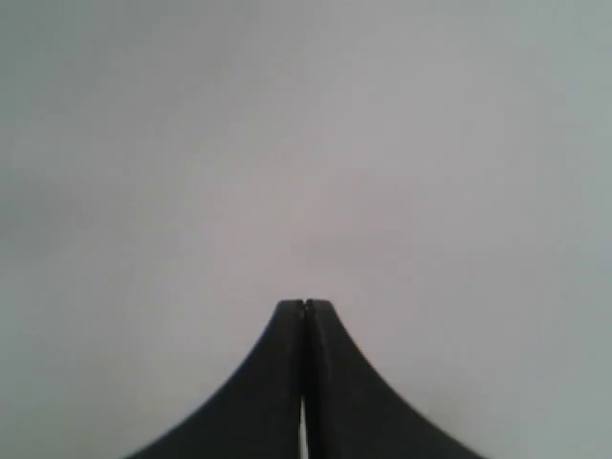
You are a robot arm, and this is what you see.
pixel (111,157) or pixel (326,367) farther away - pixel (111,157)
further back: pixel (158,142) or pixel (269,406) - pixel (158,142)
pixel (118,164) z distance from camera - 15.9 inches
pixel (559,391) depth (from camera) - 17.3 inches
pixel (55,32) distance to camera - 16.1 inches
